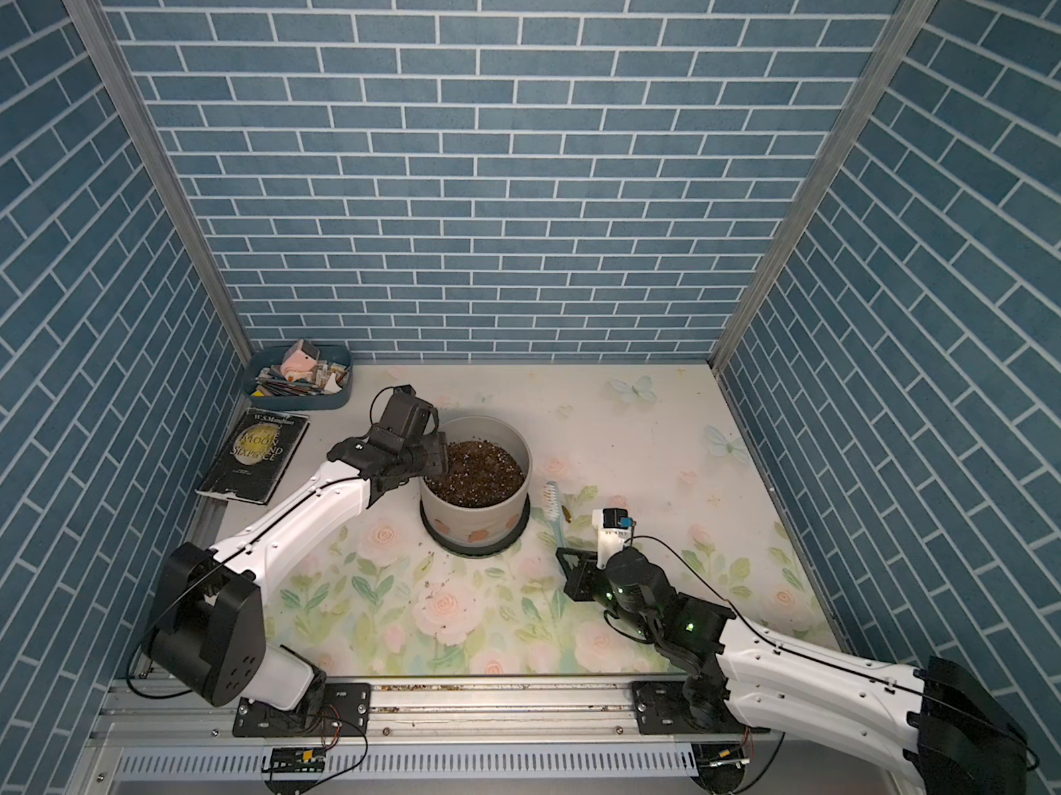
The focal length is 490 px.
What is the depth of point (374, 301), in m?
1.124
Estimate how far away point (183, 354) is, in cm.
97.5
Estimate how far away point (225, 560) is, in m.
0.447
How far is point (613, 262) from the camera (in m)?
1.049
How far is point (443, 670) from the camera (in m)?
0.792
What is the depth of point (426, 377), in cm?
121.0
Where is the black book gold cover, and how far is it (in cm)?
(252, 463), 101.9 cm
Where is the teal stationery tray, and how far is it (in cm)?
(280, 379), 115.0 cm
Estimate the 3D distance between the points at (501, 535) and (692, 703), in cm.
36.7
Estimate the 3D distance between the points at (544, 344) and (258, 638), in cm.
94.4
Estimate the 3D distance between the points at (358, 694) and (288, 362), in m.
0.715
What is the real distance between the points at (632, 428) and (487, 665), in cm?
62.0
